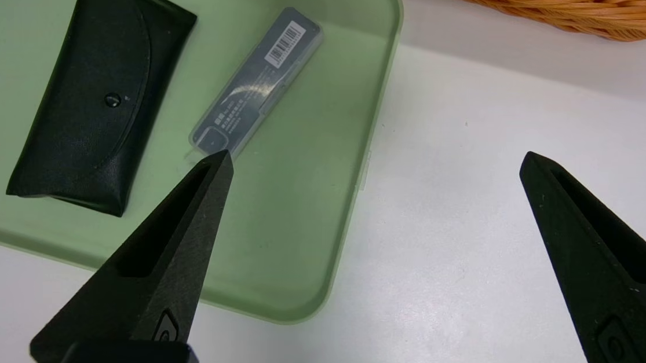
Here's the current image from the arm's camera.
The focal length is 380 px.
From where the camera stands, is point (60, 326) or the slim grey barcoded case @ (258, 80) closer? Point (60, 326)
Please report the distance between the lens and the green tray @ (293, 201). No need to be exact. Approximately 0.29 m
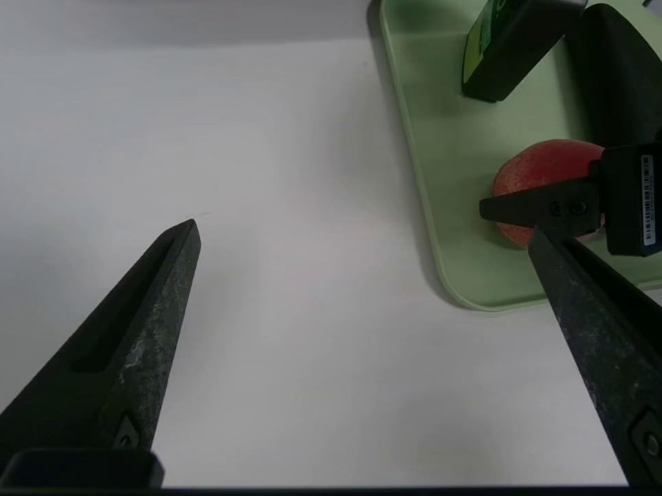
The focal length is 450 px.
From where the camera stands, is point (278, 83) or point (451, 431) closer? Point (451, 431)
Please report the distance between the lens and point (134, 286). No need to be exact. Approximately 0.09 m
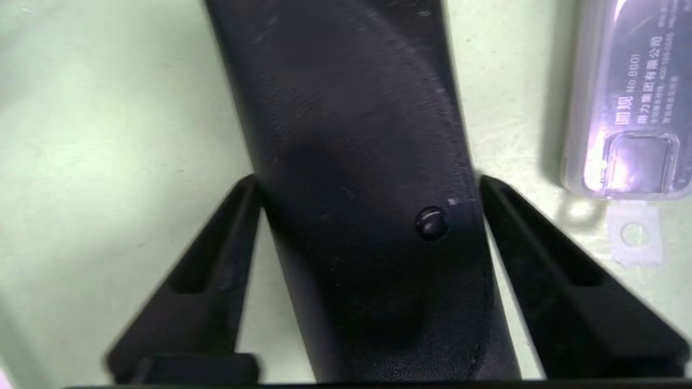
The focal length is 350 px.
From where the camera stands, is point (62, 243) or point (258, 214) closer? Point (258, 214)
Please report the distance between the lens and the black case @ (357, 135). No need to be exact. Approximately 0.10 m
